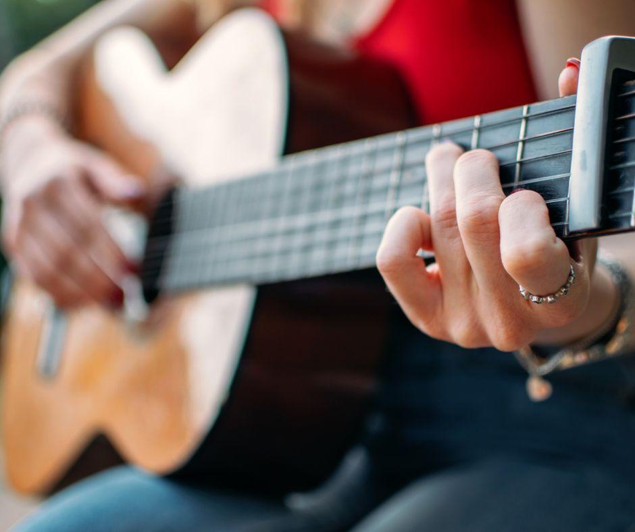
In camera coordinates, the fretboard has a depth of 75 centimeters.
